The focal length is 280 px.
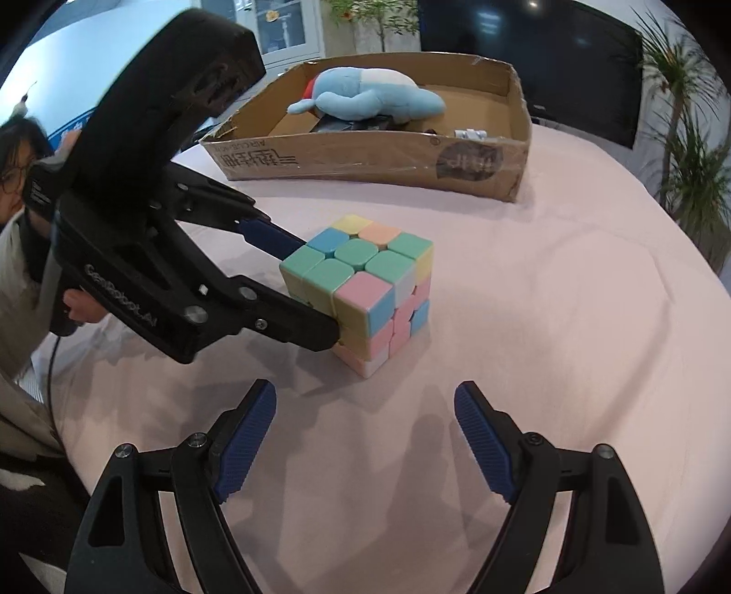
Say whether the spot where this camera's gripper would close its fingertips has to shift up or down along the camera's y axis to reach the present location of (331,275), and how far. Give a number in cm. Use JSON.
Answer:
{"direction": "up", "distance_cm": 4.8}

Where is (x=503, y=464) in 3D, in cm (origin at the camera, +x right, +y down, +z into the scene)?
(4.0, 4.6, 6.3)

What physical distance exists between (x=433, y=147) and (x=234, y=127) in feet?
1.009

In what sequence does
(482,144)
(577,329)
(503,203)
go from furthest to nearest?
(503,203), (482,144), (577,329)

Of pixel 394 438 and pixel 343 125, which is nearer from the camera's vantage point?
pixel 394 438

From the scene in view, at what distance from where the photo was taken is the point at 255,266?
0.222m

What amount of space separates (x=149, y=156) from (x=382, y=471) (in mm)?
163

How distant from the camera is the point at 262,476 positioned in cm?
11.5

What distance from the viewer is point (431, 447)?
12.1cm

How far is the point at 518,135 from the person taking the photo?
0.257 m

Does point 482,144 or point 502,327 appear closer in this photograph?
point 502,327

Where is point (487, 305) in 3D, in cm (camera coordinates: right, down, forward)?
(8.3, 0.2, 17.6)

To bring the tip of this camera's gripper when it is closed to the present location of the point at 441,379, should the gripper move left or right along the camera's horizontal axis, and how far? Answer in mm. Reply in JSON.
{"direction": "right", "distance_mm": 41}

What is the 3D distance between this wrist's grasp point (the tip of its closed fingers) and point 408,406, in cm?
2.8

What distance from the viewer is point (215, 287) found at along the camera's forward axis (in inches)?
3.37

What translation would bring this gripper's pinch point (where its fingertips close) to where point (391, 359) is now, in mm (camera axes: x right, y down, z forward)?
(14, -4, 27)

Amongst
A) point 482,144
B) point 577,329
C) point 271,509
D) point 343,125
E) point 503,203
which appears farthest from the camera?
point 343,125

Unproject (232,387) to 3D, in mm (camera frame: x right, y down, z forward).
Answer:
(-79, 50, 149)

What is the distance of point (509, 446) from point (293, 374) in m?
0.120

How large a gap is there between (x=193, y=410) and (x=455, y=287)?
0.626 feet

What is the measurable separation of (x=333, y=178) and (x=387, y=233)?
0.221 m

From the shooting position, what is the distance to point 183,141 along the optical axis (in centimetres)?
7.1

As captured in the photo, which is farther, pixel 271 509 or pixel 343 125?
pixel 343 125

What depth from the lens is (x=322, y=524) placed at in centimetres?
9.9

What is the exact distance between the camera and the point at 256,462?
0.393 feet

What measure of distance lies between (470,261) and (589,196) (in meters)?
0.293

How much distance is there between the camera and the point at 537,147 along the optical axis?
1.452 ft
